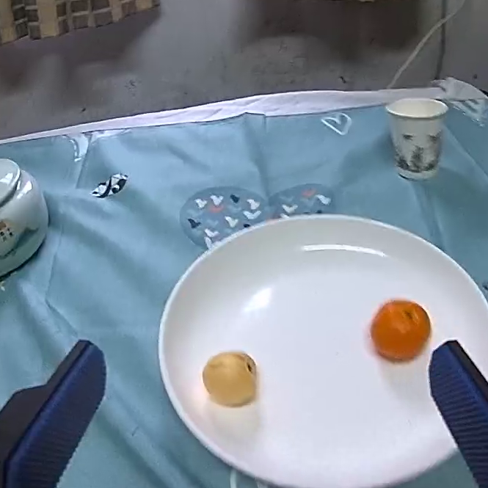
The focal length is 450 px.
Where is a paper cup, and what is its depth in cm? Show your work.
Position in the image: (415, 138)
Edges: (416, 97), (416, 180)
Apparent span = 180 − 97 = 83 px
Actual span ≈ 9.7 cm
Distance from the camera = focal length × actual span ÷ apparent span = 450 × 9.7 ÷ 83 = 52.6 cm
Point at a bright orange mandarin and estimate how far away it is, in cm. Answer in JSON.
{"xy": [402, 330], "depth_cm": 30.4}
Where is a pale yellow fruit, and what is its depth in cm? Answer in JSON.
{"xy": [230, 376], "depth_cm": 28.2}
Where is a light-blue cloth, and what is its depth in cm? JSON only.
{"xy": [133, 473], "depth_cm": 25.7}
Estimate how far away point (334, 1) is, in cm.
102.9
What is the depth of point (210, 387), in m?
0.286
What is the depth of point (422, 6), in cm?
106.1
